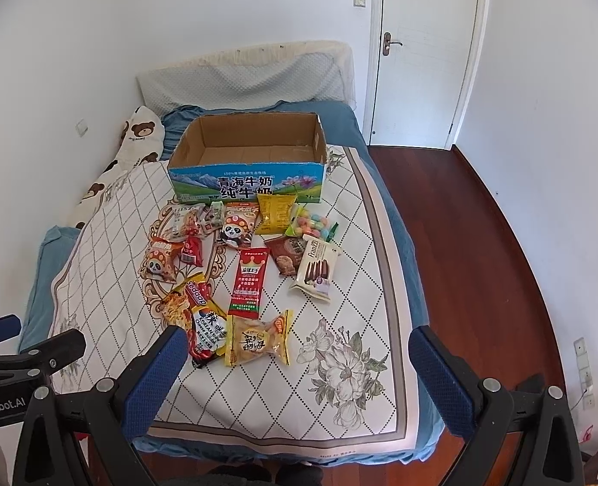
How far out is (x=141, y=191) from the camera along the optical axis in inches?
24.95

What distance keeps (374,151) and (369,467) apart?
2.17m

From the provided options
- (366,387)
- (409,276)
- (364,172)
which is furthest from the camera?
(364,172)

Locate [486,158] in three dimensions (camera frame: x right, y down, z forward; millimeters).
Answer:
(1517, -699, 1681)

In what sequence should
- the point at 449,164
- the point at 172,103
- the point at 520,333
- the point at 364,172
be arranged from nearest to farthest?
the point at 364,172 → the point at 520,333 → the point at 172,103 → the point at 449,164

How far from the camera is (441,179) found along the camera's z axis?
1.85 metres

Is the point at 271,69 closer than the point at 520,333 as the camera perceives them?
No

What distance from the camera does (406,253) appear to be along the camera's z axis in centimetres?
51.6

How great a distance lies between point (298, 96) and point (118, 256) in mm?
1658

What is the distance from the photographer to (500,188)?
156.5 centimetres

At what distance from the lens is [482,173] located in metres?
1.77

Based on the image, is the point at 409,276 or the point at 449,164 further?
the point at 449,164

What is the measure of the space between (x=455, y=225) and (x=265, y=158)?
144.6 cm

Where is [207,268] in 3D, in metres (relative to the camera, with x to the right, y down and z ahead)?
(-0.181, 0.050, 0.502)

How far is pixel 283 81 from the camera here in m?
1.61

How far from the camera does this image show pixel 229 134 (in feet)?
2.32

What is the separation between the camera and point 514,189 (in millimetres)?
1397

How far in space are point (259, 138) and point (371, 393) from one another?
27.42 inches

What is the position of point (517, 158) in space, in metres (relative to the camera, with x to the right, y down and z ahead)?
(1.528, -0.609, 1.308)

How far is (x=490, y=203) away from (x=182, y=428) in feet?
7.45

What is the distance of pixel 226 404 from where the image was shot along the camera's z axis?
1.261 feet

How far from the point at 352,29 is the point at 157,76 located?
1.45 metres

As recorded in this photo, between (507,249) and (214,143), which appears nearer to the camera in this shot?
(214,143)
